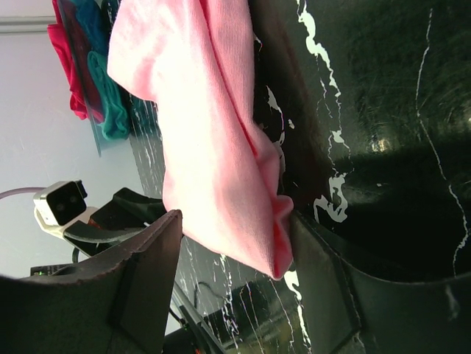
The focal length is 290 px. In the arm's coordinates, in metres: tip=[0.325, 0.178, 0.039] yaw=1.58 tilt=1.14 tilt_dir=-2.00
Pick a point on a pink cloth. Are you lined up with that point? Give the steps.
Pink cloth: at (182, 53)
Where the gripper would land, going straight down: (235, 217)
Offset right in the picture ≈ -0.063 m
Offset up in the picture ≈ 0.075 m
Picture right, in the arm's axes = (cos(yaw), sin(yaw)) = (cos(1.58), sin(1.58)) = (-0.009, 1.000)
Picture up, in the arm's axes = (-sin(yaw), cos(yaw)) = (-1.000, -0.009)
Move = offset right × picture right + offset up × picture up = -0.063 × (-0.009, 1.000) + 0.075 × (-1.000, -0.009) = (-0.074, -0.064) m
Goal = tip + move = (0.325, 0.178) + (-0.074, -0.064) = (0.251, 0.114) m
Length of the move = √((-0.074)² + (-0.064)²) = 0.098 m
Lined up (within 0.02 m)? 0.098 ≥ 0.02, so no
